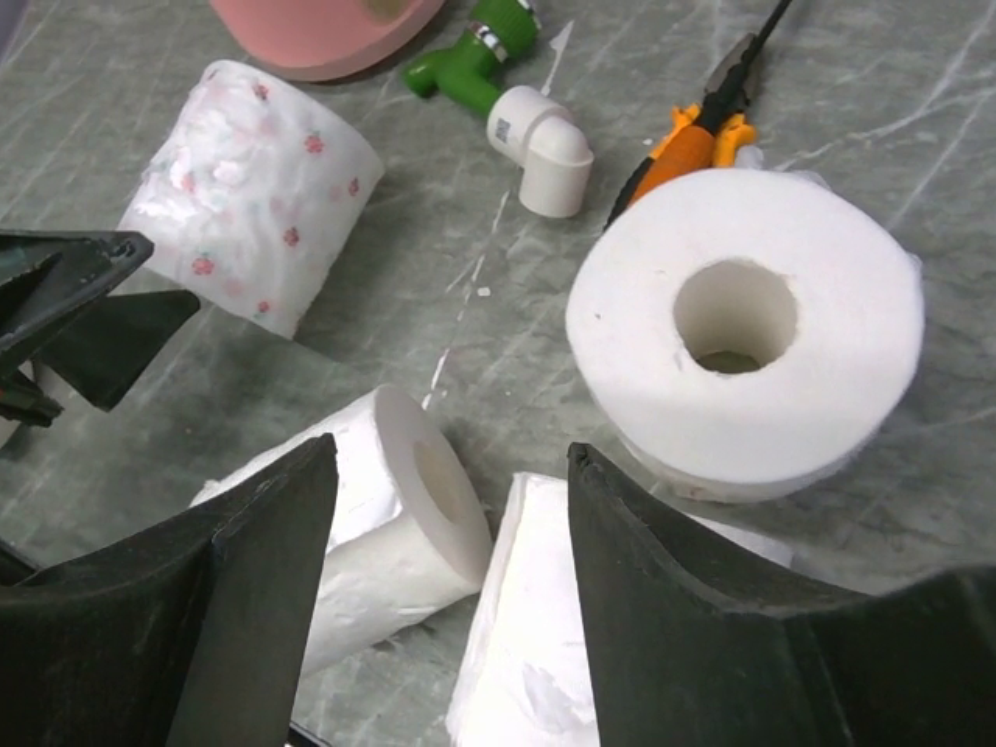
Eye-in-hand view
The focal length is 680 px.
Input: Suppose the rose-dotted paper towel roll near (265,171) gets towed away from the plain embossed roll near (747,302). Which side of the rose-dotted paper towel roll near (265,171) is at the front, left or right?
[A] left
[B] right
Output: A
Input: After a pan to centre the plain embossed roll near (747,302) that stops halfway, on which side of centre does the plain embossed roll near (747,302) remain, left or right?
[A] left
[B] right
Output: B
